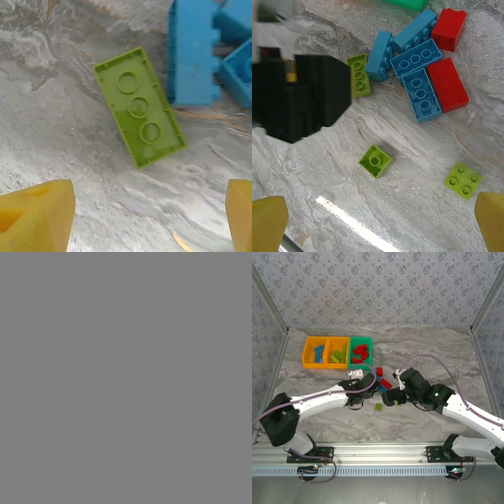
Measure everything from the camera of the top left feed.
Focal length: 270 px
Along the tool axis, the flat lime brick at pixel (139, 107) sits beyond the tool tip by 0.070 metres.
